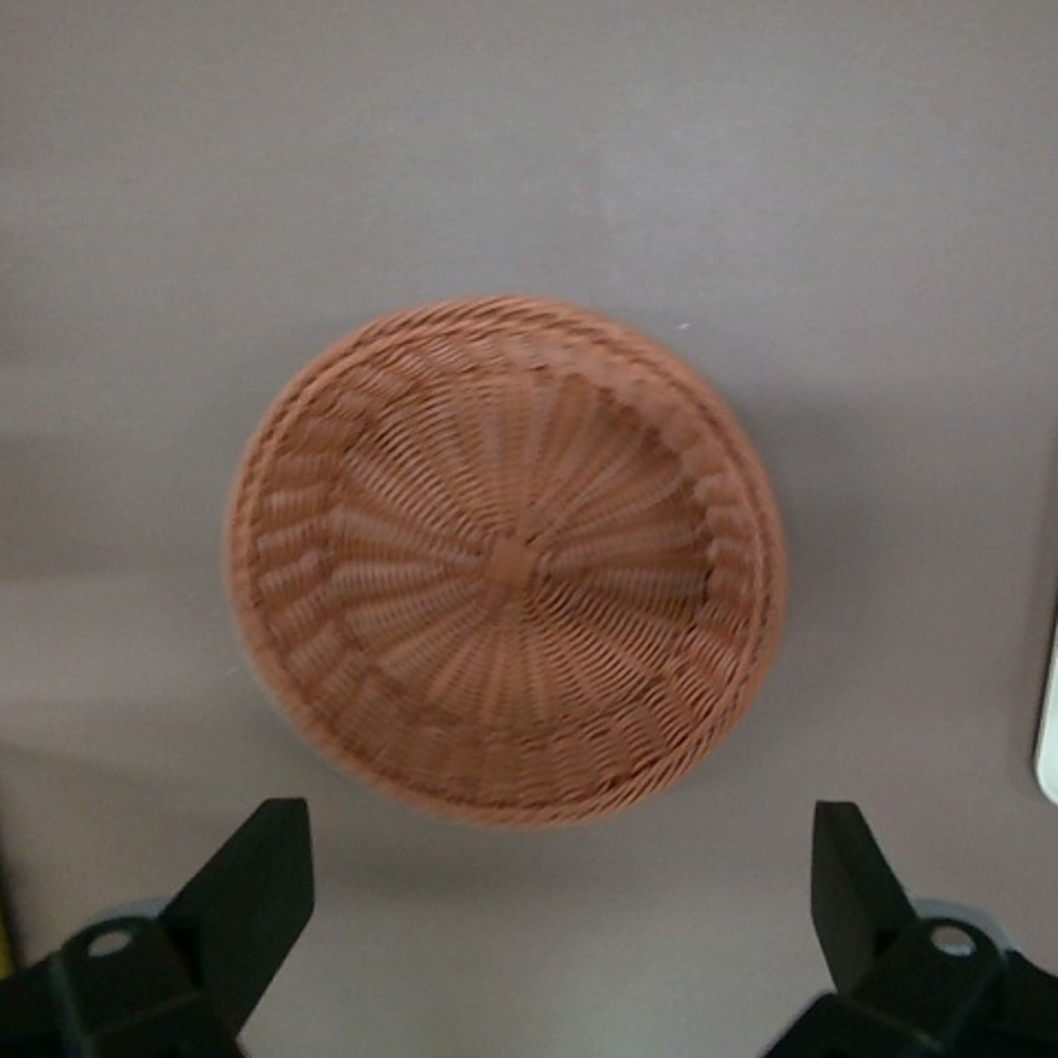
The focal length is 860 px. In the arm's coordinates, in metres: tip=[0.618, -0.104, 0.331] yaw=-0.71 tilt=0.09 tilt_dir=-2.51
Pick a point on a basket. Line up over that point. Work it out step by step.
Basket: pixel (505, 541)
Going straight down, the gripper lands at: (617, 490)
Gap right in the picture: about -0.065 m
Gap up in the picture: about -0.029 m
Picture right, in the arm's axes = (cos(yaw), sin(yaw)) = (cos(-0.71), sin(-0.71)) = (0.758, -0.652)
Picture up, in the arm's axes = (-sin(yaw), cos(yaw)) = (0.652, 0.758)
Move = gap right * picture right + gap up * picture up = -0.065 * (0.758, -0.652) + (-0.029) * (0.652, 0.758) = (-0.068, 0.020) m
Target = tip + move = (0.618, -0.104) + (-0.068, 0.020) = (0.550, -0.084) m
Distance to move = sqrt((-0.068)^2 + 0.020^2) = 0.071 m
Lined up already (within 0.02 m)? 0.071 >= 0.02, so no
